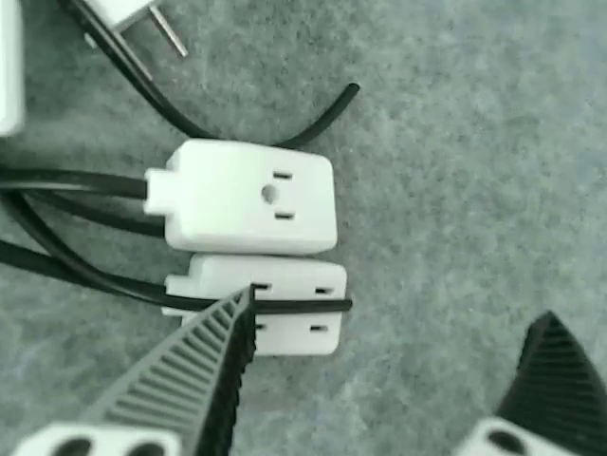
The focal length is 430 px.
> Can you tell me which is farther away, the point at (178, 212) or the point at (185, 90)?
point at (185, 90)
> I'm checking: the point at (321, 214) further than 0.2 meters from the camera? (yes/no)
no
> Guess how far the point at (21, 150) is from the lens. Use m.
0.110
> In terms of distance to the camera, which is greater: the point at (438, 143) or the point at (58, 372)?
point at (438, 143)
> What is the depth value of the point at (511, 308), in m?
0.204
